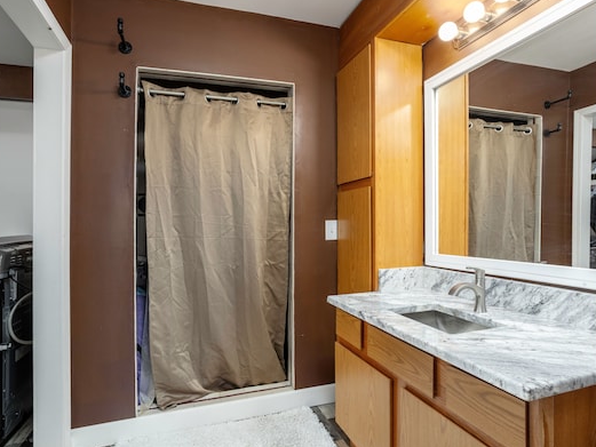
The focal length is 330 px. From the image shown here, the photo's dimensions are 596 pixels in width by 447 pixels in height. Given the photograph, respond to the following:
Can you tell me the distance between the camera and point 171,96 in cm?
204

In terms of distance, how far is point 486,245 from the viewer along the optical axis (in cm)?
164

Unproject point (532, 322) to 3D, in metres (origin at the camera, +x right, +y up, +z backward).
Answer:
(0.88, -0.37, -1.27)

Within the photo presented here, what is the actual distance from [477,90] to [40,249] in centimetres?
234

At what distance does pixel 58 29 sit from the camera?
1588 millimetres

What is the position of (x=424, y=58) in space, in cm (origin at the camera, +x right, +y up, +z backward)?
(74, 96, -196)

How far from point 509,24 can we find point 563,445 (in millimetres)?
1577

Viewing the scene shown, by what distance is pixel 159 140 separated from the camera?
79.0 inches

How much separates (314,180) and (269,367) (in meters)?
1.29

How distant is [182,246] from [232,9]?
59.5 inches

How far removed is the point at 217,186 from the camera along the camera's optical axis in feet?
6.97

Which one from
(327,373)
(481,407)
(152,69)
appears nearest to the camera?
(481,407)

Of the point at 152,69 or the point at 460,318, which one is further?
the point at 152,69

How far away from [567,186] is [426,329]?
0.79 metres

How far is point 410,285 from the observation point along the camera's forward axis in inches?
75.9

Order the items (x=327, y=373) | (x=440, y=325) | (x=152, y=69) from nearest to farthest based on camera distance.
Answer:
(x=440, y=325) → (x=152, y=69) → (x=327, y=373)

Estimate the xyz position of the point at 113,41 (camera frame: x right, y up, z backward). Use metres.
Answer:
(-1.05, 1.03, -1.88)

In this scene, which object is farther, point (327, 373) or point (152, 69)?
point (327, 373)

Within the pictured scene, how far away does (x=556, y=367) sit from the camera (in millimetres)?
888

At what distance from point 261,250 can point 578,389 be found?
168 cm

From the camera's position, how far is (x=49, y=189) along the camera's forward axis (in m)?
1.68

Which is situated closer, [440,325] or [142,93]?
[440,325]

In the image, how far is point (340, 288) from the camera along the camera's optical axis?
7.39ft
